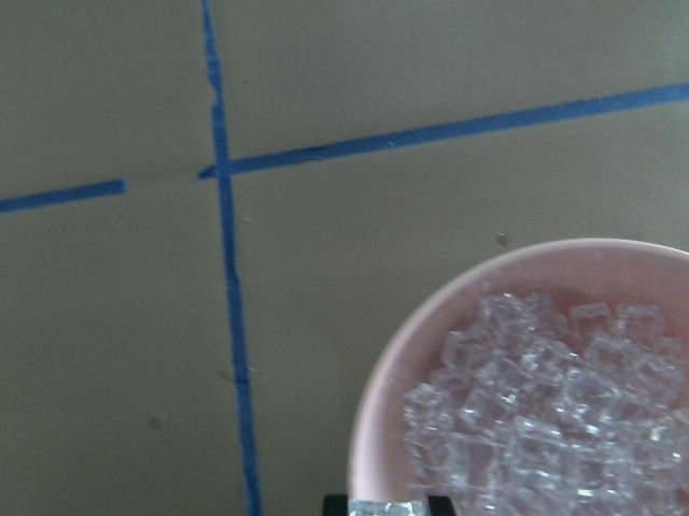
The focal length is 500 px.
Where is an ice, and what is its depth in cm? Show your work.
Location: (640, 323)
Edge pixels: (640, 304), (640, 343)
Size in the image = 343 − 304 = 39 px
Actual size ≈ 1.9 cm
Distance from the camera = focal length × actual size ÷ size in the image = 500 × 1.9 ÷ 39 = 24.4 cm
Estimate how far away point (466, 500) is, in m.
0.24
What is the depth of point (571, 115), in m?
0.30
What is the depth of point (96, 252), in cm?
34.4
